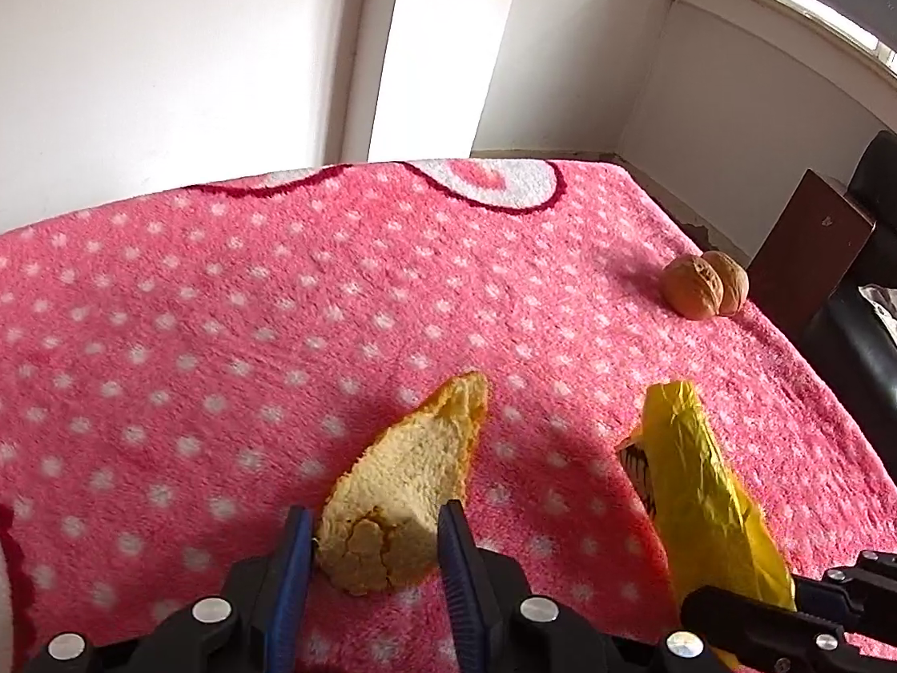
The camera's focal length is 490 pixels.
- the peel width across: 28 millimeters.
